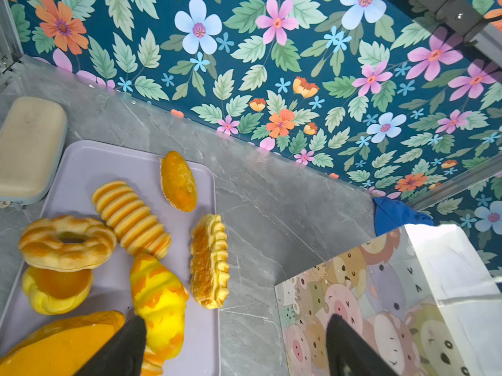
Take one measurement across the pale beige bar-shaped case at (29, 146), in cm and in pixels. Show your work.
Actual span ≈ 17.6 cm
Edges: (4, 205), (49, 100)
Apparent span = √((49 - 4)² + (205 - 100)²) = 114 px
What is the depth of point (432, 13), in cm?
39.8
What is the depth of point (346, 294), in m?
0.28
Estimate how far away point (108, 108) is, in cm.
48.1
